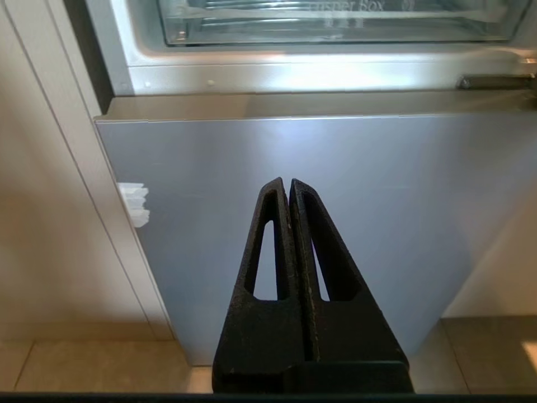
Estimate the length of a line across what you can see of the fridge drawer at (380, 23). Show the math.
Real size: about 44.9 cm
Opposite edges: (160, 23), (519, 23)
Size in pixels = 519 - 160 = 359 px
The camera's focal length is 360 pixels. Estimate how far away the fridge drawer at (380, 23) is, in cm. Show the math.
Distance from the camera = focal length * real size / size in pixels = 360 * 44.9 / 359 = 45.0 cm
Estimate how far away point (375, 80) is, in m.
0.470
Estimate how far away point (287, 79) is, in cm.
47.0
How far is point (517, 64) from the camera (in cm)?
45.7
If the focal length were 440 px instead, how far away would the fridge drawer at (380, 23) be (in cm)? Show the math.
Distance from the camera = focal length * real size / size in pixels = 440 * 44.9 / 359 = 55.0 cm
